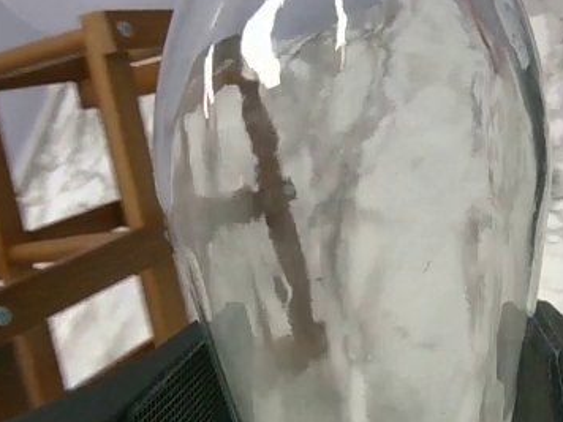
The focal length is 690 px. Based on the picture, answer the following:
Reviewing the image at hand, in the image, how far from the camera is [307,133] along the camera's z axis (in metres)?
0.086

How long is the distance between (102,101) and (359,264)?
0.971 ft

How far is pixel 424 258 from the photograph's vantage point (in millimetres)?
92

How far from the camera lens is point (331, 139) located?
0.086 metres

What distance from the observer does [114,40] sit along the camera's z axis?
0.354 metres

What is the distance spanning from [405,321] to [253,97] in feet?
0.120

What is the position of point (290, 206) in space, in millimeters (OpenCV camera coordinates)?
(1, -1, 88)

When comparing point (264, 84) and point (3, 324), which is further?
point (3, 324)

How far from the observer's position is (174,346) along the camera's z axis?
0.385ft

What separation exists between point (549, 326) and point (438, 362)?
0.107 ft

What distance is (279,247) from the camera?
9.1cm

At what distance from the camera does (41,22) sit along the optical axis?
880 millimetres

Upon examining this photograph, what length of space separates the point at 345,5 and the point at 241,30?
0.013 metres

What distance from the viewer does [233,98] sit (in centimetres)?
8.7

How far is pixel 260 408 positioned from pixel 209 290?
0.020 metres

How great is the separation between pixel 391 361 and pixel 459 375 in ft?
0.041

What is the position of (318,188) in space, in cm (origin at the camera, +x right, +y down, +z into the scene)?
(0.5, -0.3, 8.7)

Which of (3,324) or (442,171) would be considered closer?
(442,171)

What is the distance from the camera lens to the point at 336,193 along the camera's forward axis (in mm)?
87

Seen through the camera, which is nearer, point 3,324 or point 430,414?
point 430,414

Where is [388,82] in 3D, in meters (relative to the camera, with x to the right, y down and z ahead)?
(0.013, -0.016, 0.085)
